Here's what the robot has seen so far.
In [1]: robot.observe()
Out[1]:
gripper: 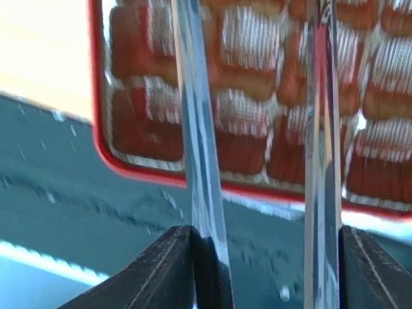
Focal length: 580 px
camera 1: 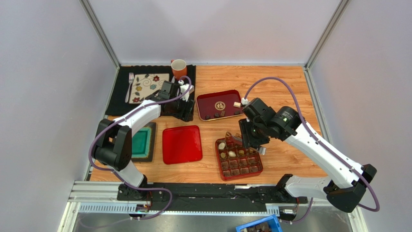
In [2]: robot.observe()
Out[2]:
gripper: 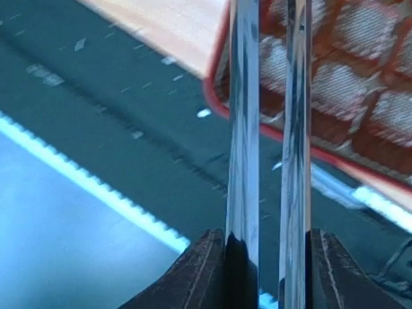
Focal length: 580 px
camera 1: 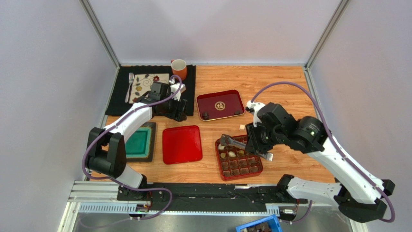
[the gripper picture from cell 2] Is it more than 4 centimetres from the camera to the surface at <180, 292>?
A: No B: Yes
B: Yes
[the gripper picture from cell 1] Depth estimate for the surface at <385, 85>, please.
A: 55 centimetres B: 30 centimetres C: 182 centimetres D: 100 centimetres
B: 30 centimetres
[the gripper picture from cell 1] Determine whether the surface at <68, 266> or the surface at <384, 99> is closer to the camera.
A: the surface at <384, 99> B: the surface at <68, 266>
A: the surface at <384, 99>
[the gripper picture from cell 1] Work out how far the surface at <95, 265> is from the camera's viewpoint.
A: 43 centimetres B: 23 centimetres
A: 43 centimetres
